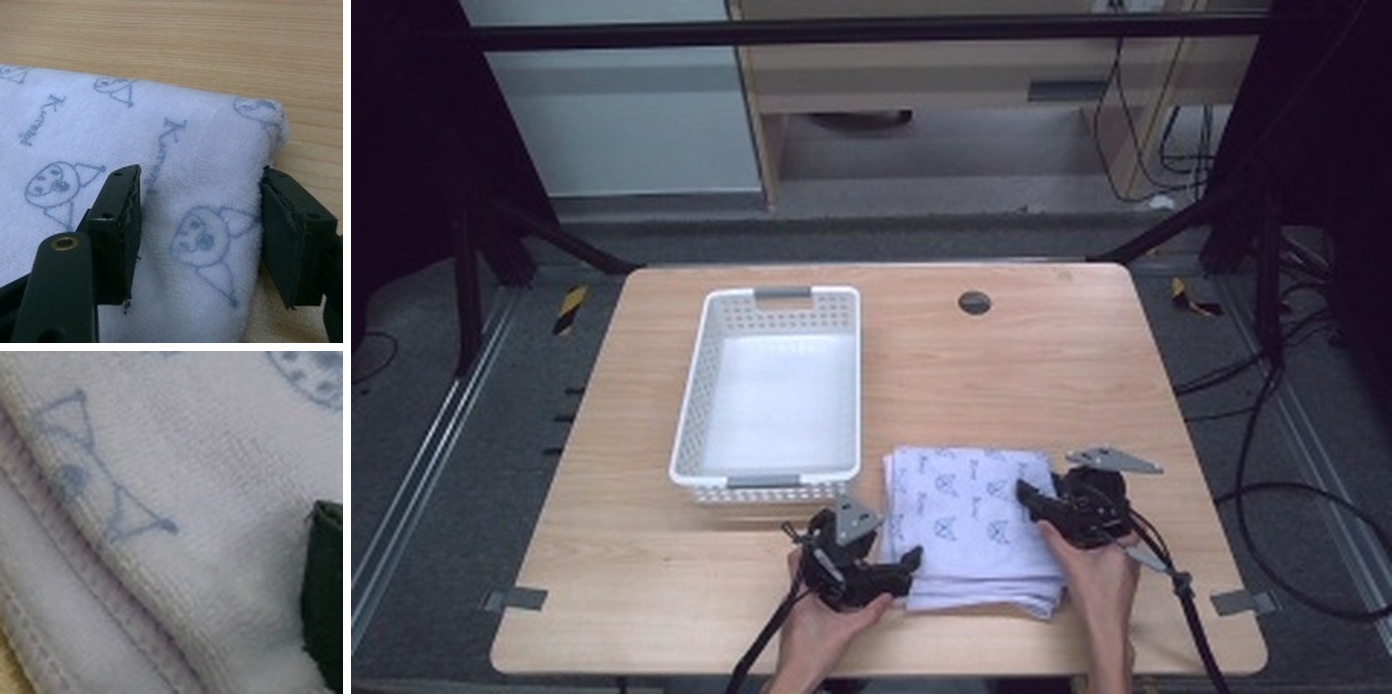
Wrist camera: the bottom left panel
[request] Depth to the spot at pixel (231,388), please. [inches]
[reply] About 4.1 in.
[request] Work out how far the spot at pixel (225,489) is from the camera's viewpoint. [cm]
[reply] It's about 9.5 cm away.
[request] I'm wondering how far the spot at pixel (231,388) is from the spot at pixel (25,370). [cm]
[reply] approx 3.2 cm
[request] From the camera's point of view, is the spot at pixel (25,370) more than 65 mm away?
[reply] Yes.
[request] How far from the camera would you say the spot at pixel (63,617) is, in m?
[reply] I'd say 0.088 m.
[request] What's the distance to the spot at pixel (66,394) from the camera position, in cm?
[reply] The depth is 9.1 cm.
